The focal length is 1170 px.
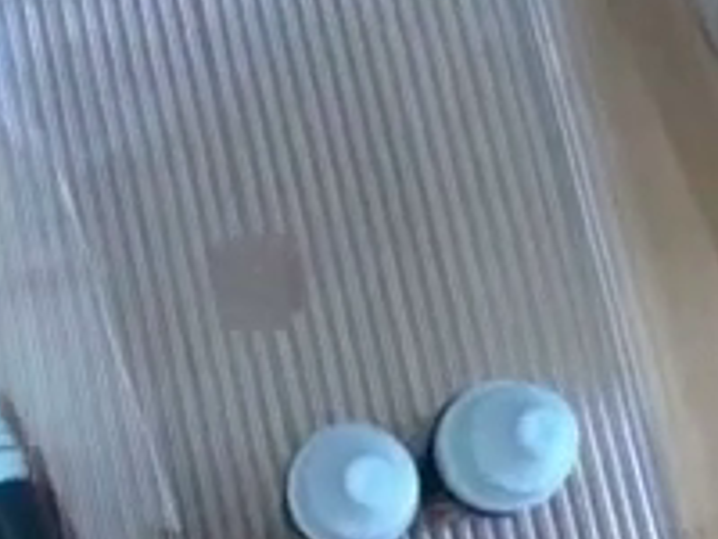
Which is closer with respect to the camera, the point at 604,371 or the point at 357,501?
the point at 357,501

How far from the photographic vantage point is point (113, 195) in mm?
199

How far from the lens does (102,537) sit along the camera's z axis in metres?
0.184

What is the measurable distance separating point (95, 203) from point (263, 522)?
0.061 meters

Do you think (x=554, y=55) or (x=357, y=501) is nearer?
(x=357, y=501)

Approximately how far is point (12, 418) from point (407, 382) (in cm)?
6.6

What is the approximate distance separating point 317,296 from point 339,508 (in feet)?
0.125

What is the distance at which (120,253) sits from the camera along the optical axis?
0.196 meters

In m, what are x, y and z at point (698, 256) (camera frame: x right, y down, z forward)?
(0.056, -0.001, 0.207)

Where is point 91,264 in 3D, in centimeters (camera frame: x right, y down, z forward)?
(-4.6, -0.1, 19.5)

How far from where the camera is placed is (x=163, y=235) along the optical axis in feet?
0.649

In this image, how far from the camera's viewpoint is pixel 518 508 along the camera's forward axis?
0.187m

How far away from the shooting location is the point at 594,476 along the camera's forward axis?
0.643 feet

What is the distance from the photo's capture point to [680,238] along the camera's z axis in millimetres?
208

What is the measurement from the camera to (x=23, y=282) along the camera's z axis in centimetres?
19.3

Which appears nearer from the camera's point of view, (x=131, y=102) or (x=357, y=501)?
(x=357, y=501)

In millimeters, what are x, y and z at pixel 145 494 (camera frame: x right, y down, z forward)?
(-35, 37, 187)

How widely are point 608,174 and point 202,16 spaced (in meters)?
0.075

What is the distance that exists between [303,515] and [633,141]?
0.087 m

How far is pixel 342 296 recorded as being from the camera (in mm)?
199

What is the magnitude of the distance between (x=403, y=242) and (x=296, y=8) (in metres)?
0.046
